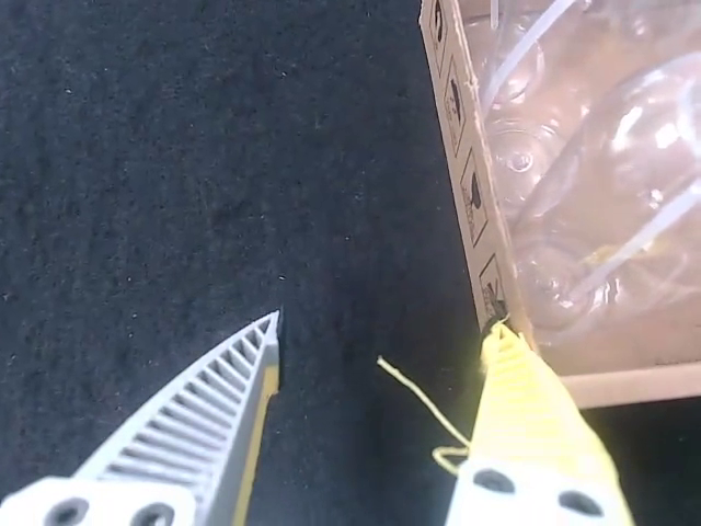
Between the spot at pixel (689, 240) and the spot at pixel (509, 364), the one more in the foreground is the spot at pixel (509, 364).
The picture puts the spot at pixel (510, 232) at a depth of 168 millimeters.
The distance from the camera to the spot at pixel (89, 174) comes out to 188 millimeters.
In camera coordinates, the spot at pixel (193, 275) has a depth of 173 millimeters.
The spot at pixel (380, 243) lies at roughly 173 millimeters from the camera.
